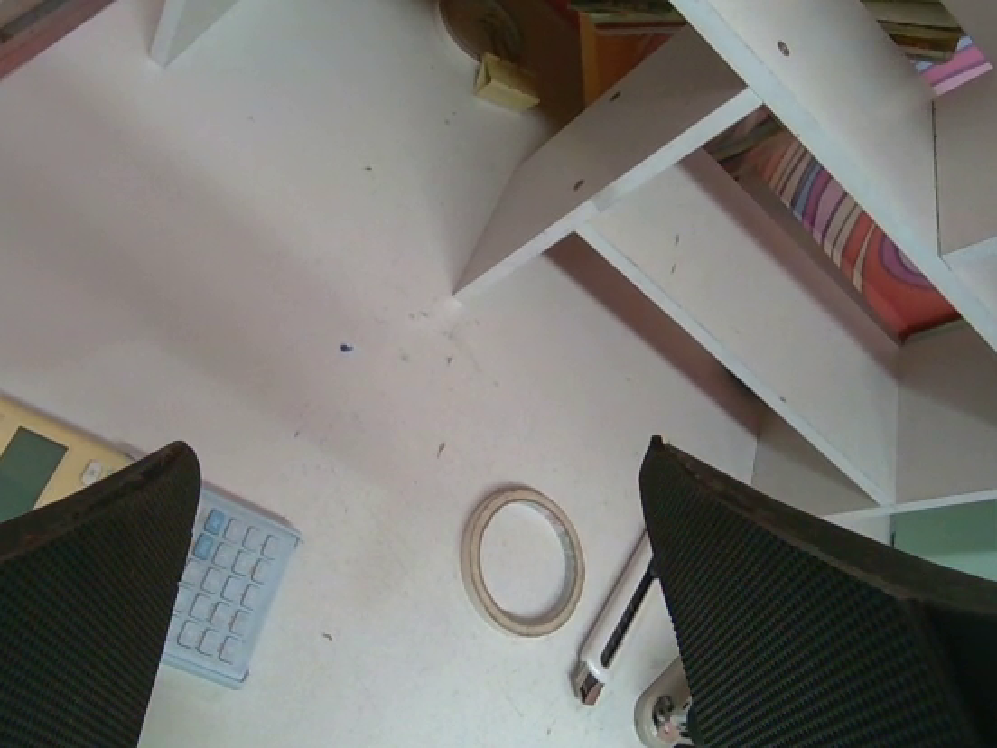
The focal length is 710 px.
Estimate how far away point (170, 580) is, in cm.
13.4
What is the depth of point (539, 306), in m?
0.544
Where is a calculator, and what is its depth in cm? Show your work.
Position in the image: (242, 548)
Edges: (191, 671), (253, 509)
Size in pixels = sqrt((253 - 191)^2 + (671 - 509)^2) = 173 px
Physical size: about 8.2 cm
Depth = focal length * physical size / size in pixels = 710 * 8.2 / 173 = 33.7 cm
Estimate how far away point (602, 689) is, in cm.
45.4
